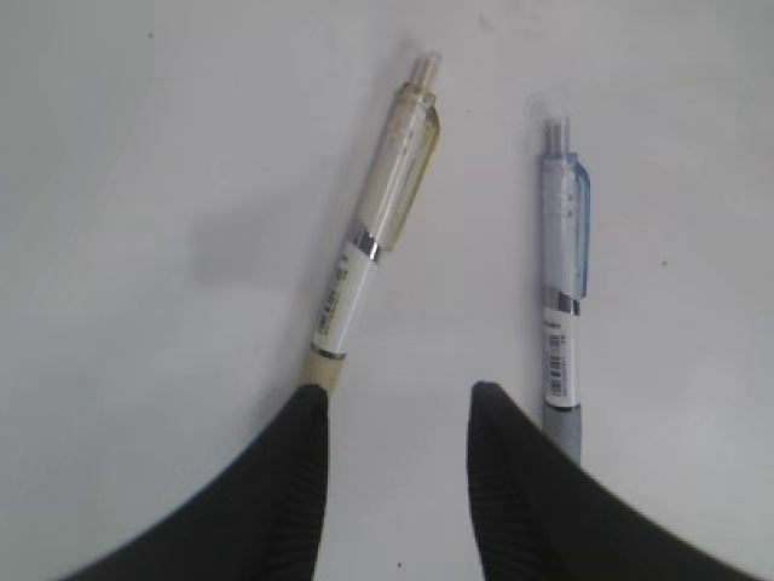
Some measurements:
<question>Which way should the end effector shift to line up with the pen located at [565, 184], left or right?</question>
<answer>Pretty sure it's right.</answer>
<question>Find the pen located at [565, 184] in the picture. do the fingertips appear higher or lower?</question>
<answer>The fingertips are lower in the picture.</answer>
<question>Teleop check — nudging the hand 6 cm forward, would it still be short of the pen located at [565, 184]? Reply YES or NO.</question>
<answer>YES</answer>
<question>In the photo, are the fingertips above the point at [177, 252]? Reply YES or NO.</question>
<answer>NO.</answer>
